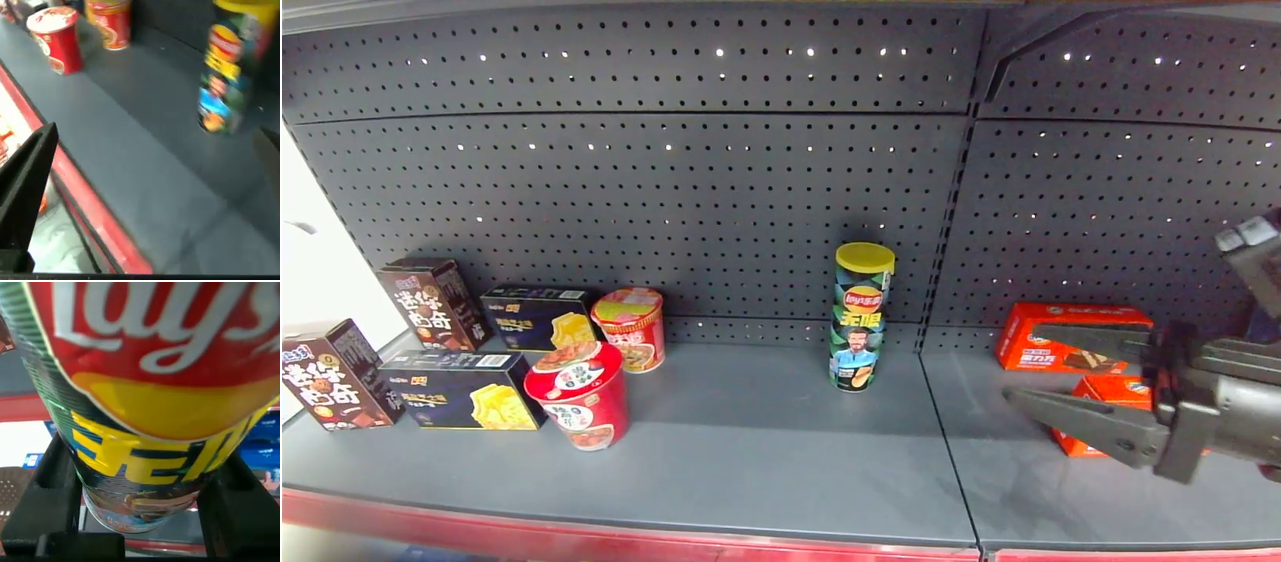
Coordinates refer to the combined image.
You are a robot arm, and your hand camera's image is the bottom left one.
- Between the point at (214, 535) and the point at (35, 537), how far is it? Use cm.
= 5.4
- What distance is the point at (35, 537) from the camera at? Use cm.
= 6.3
- From the camera, how far is the point at (114, 496)? Use cm.
= 8.2
- How far back from the lens is the point at (130, 459)? Use cm.
= 6.3
